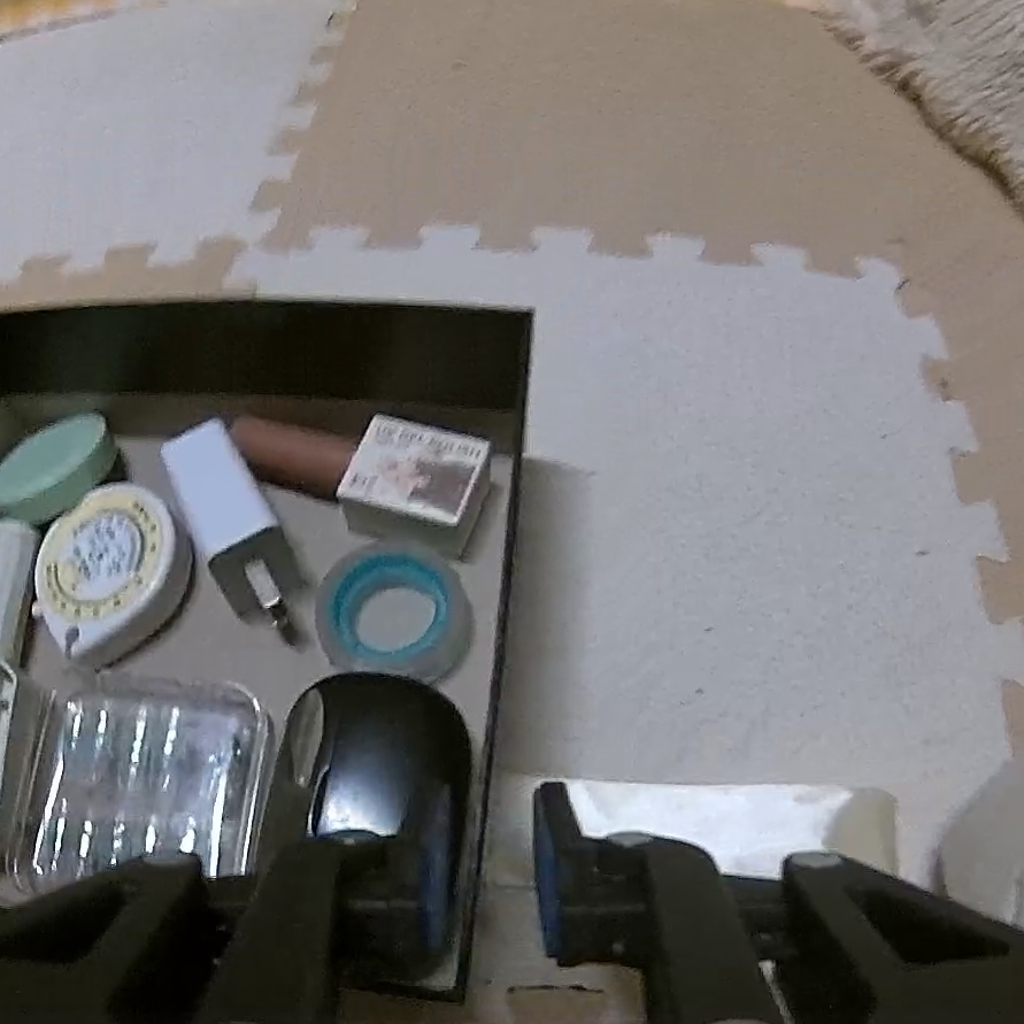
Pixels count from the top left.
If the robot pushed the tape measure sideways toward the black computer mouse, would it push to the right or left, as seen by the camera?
Right

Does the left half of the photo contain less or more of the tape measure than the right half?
More

